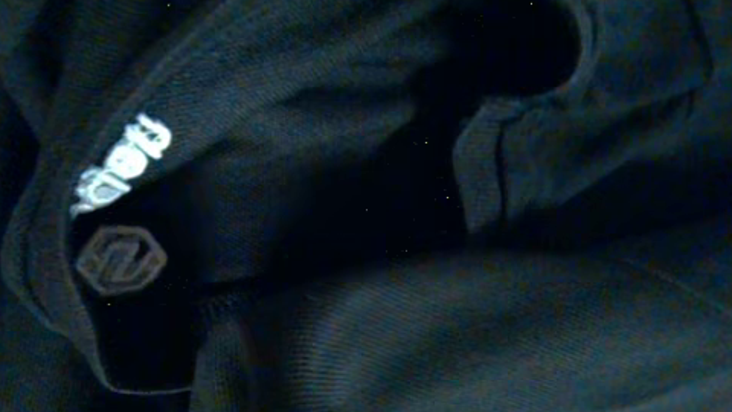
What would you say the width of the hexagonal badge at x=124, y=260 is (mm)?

17 mm

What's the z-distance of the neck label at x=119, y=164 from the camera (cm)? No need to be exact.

9 cm

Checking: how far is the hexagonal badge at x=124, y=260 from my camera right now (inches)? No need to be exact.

4 in

